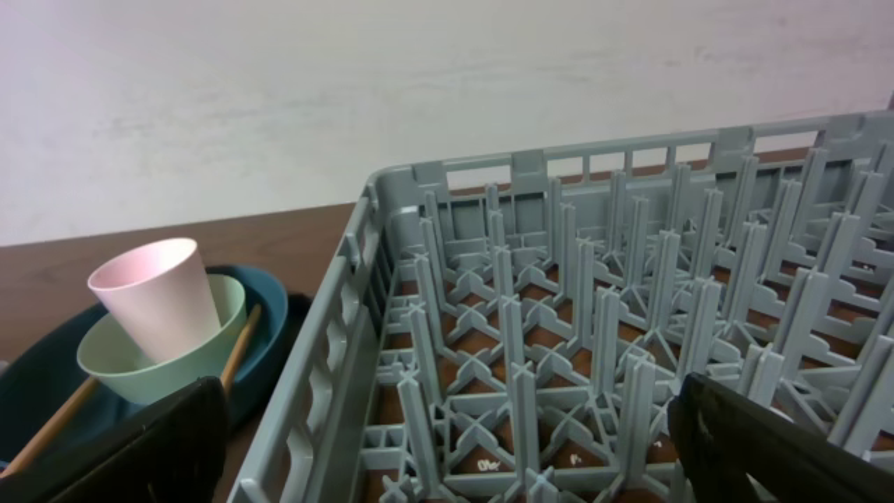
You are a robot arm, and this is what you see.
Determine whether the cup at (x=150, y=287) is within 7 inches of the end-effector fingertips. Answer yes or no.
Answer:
No.
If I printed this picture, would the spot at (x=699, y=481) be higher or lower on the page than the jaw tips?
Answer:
Lower.
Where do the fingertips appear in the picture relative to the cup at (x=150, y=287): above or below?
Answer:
Below.
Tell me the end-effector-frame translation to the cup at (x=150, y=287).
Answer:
8.1 inches left, 3.2 inches down and 7.9 inches forward.
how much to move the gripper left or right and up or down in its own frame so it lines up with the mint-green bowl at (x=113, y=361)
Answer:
9.7 inches left and 5.7 inches down.
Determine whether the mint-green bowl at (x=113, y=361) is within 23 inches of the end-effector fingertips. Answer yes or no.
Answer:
Yes.
